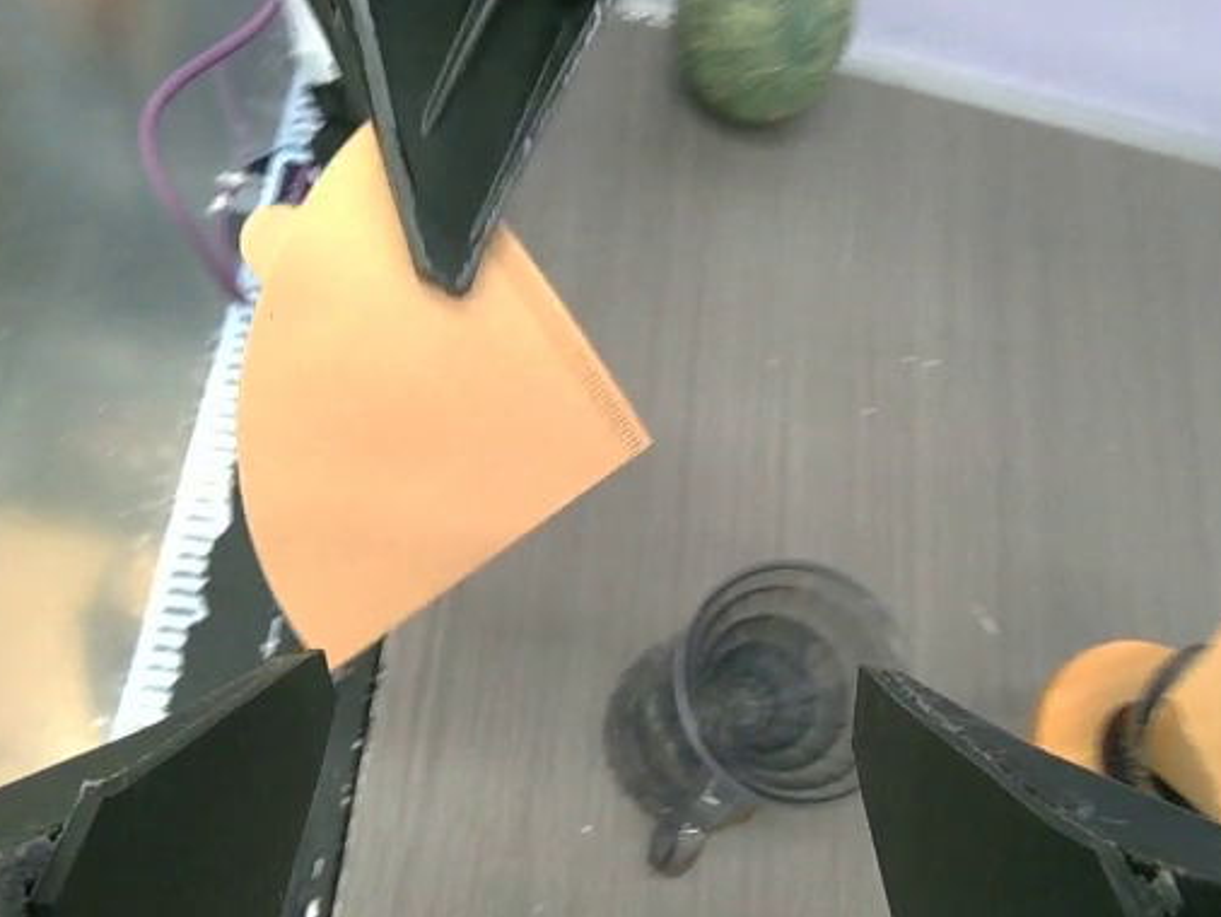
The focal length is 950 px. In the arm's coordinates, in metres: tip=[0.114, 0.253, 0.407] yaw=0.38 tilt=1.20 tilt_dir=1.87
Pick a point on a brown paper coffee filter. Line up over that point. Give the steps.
Brown paper coffee filter: at (421, 425)
Spot straight below the gripper: (463, 825)
Error right in the picture ≈ -0.030 m
Error up in the picture ≈ 0.085 m
Picture right, in the arm's axes = (cos(yaw), sin(yaw)) = (cos(0.38), sin(0.38)) = (0.929, 0.371)
Picture up, in the arm's axes = (-sin(yaw), cos(yaw)) = (-0.371, 0.929)
Move = error right × picture right + error up × picture up = -0.030 × (0.929, 0.371) + 0.085 × (-0.371, 0.929) = (-0.059, 0.068) m
New position = tip + move = (0.114, 0.253) + (-0.059, 0.068) = (0.055, 0.321) m
Distance to move = √((-0.059)² + 0.068²) = 0.090 m
Lined up before moving (within 0.02 m)? 0.090 ≥ 0.02, so no
